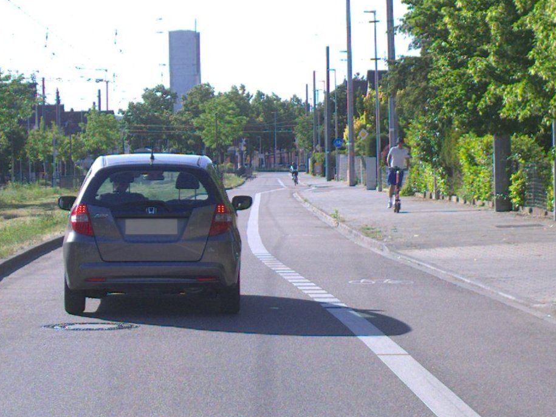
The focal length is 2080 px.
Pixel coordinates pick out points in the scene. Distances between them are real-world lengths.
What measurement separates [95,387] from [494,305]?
8.30 metres

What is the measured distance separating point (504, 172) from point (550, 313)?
37.1 metres

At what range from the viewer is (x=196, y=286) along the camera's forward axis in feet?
60.7

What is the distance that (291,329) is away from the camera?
18.2 m

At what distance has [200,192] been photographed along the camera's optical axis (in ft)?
66.0

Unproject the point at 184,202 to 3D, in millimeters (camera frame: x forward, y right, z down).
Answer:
(18568, -836, -55)

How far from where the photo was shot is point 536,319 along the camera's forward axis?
19.4 m

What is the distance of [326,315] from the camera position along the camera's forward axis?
1966cm

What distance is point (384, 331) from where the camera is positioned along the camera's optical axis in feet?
58.7

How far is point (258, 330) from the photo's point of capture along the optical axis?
17.9 metres

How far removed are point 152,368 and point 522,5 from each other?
22.5m

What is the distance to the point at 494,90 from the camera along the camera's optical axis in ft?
148

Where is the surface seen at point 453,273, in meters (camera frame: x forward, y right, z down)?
(26.99, 2.26, 0.83)

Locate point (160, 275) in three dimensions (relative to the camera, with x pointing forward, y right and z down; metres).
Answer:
(18.48, -1.04, 0.59)

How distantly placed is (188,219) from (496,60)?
70.3ft

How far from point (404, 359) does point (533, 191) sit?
3402cm

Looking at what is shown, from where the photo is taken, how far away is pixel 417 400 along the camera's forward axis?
1301cm
